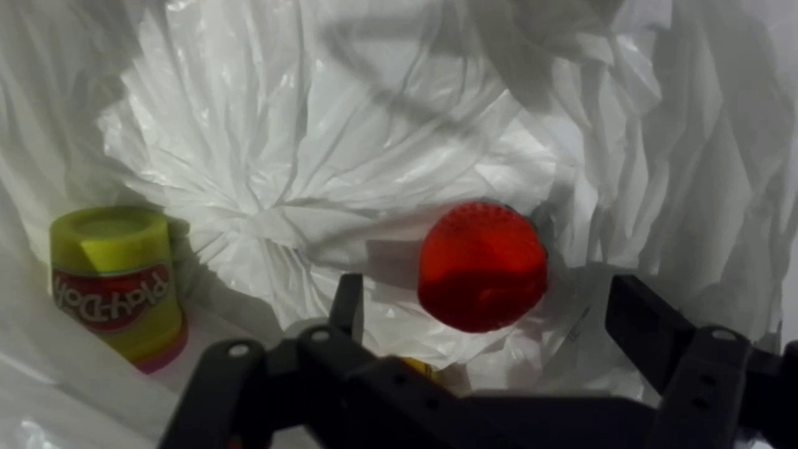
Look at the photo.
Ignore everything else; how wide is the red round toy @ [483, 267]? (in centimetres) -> 4.4
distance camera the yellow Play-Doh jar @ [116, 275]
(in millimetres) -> 163
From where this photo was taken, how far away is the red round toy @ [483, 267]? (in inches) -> 5.9
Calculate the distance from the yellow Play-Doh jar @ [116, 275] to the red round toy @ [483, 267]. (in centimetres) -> 12.9
